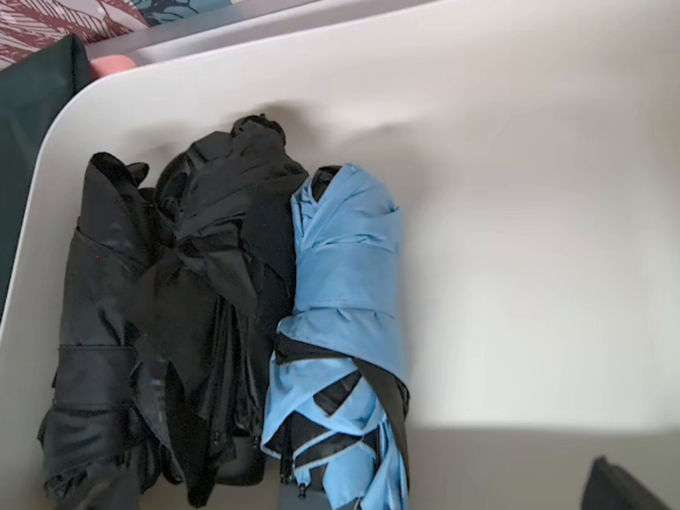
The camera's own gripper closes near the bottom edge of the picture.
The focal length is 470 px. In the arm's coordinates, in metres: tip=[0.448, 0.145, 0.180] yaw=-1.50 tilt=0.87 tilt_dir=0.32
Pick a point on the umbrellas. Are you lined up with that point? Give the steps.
Umbrellas: at (189, 278)
Spot straight below the gripper: (445, 445)
Error right in the picture ≈ -0.114 m
Error up in the picture ≈ 0.071 m
Picture right, in the arm's axes = (cos(yaw), sin(yaw)) = (cos(-1.50), sin(-1.50)) = (0.071, -0.997)
Picture up, in the arm's axes = (-sin(yaw), cos(yaw)) = (0.997, 0.071)
Move = error right · picture right + error up · picture up = -0.114 · (0.071, -0.997) + 0.071 · (0.997, 0.071) = (0.063, 0.119) m
Goal = tip + move = (0.448, 0.145) + (0.063, 0.119) = (0.511, 0.264) m
Distance to move = √(0.063² + 0.119²) = 0.135 m
Lined up (within 0.02 m)? 0.135 ≥ 0.02, so no
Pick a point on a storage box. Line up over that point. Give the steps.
Storage box: at (589, 83)
Spot straight below the gripper: (445, 445)
Error right in the picture ≈ 0.093 m
Error up in the picture ≈ 0.181 m
Picture right, in the arm's axes = (cos(yaw), sin(yaw)) = (cos(-1.50), sin(-1.50)) = (0.071, -0.997)
Picture up, in the arm's axes = (-sin(yaw), cos(yaw)) = (0.997, 0.071)
Move = error right · picture right + error up · picture up = 0.093 · (0.071, -0.997) + 0.181 · (0.997, 0.071) = (0.187, -0.080) m
Goal = tip + move = (0.448, 0.145) + (0.187, -0.080) = (0.635, 0.065) m
Distance to move = √(0.187² + (-0.080)²) = 0.203 m
Lined up before the move (within 0.02 m)? 0.203 ≥ 0.02, so no
